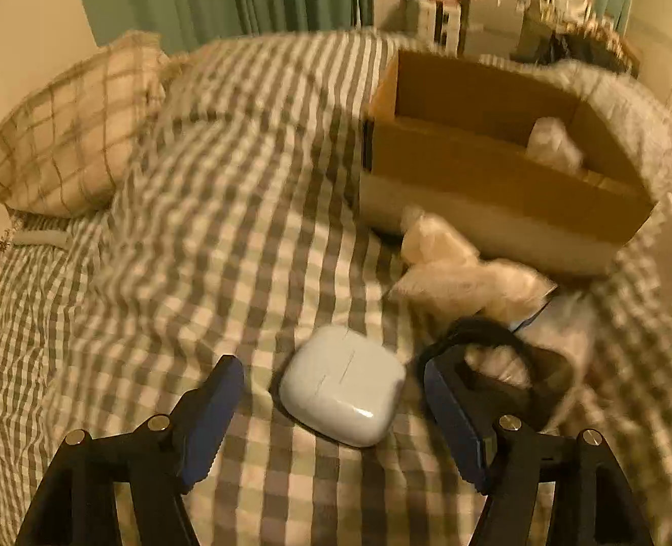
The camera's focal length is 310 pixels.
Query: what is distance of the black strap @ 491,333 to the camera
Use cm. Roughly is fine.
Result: 12
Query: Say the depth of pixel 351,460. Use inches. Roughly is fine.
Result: 4
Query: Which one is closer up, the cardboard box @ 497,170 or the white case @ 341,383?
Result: white case
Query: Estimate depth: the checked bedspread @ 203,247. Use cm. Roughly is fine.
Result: 17
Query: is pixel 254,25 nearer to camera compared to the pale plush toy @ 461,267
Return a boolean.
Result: false
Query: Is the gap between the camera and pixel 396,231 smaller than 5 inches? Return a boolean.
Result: false
